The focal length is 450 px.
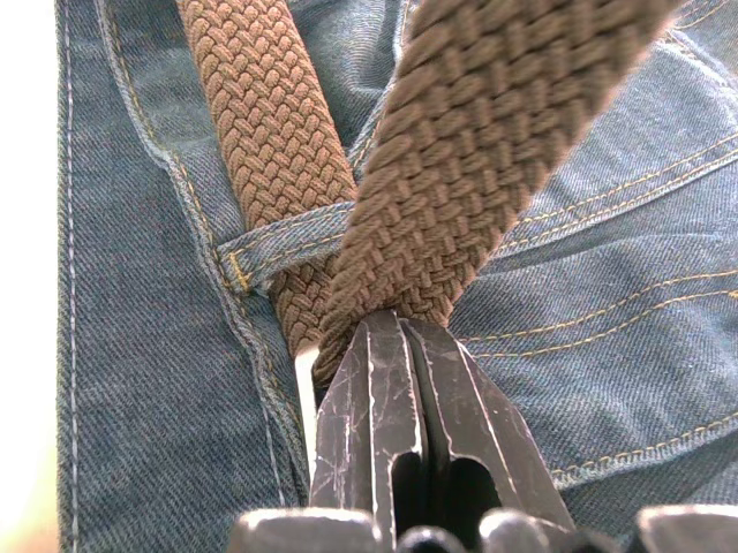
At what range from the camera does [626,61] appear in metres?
0.058

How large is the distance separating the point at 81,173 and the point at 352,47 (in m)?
0.087

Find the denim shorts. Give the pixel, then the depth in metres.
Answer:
(149, 381), 0.097 metres

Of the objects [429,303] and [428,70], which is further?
[429,303]

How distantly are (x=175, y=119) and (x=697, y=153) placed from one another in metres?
0.180

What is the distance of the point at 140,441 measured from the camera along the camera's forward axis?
0.091m

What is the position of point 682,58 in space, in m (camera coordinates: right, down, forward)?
(0.139, -0.096, 0.196)

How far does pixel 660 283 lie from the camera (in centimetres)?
12.7

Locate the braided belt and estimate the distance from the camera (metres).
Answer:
[484,149], 0.065 metres

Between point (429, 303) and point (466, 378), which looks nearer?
point (466, 378)

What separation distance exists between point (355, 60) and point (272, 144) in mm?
47

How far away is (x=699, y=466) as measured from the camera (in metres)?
0.103

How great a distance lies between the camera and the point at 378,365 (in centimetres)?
6.9

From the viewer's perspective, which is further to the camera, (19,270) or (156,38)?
(156,38)

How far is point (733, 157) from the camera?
0.165 metres

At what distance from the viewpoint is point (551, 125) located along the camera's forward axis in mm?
63

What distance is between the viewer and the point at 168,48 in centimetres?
13.6

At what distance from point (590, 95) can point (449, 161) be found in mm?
21

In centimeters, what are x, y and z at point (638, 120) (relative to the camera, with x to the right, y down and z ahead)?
(10.4, -6.0, 17.1)
